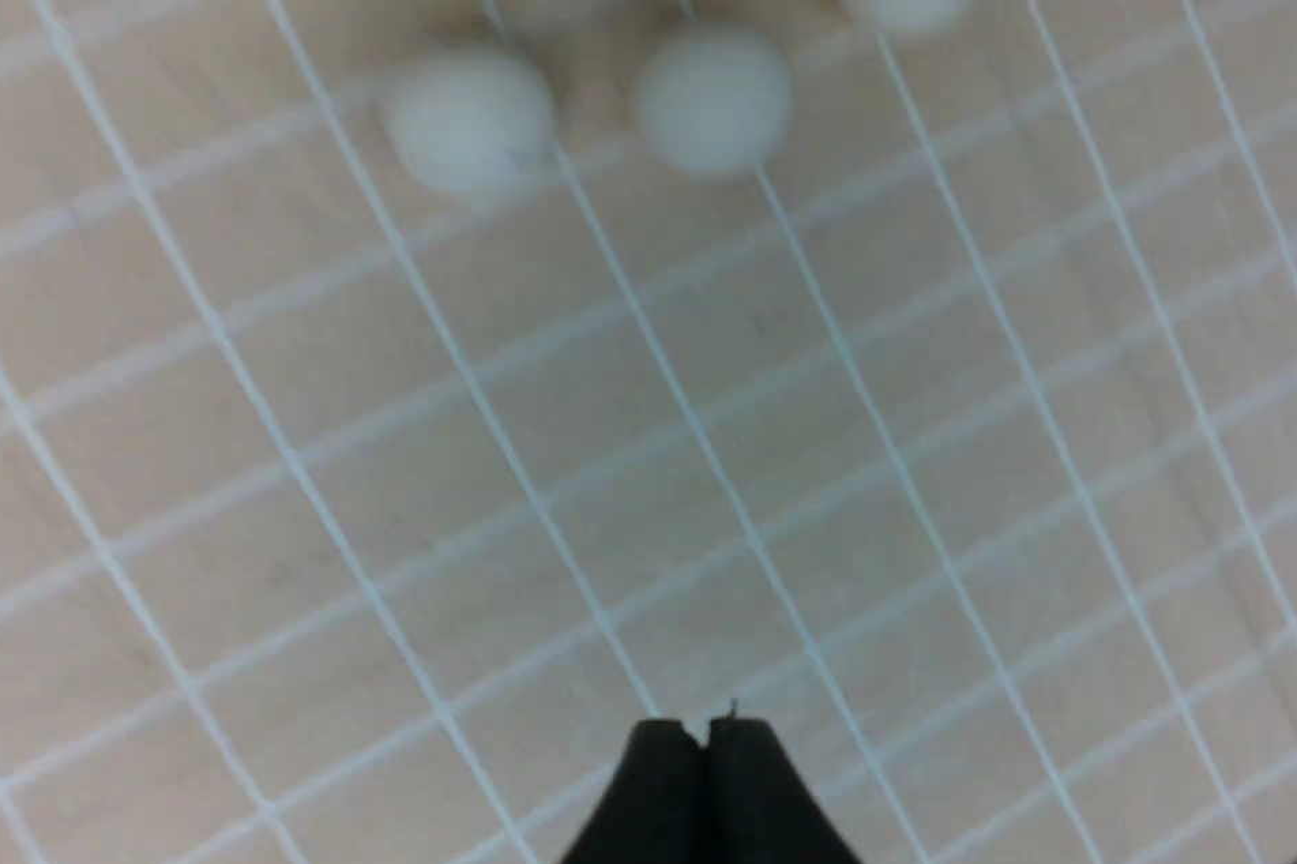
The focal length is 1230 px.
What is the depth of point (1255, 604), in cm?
38.7
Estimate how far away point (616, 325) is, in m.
0.32
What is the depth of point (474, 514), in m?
0.31
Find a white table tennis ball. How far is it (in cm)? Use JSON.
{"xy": [713, 93], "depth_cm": 31.1}
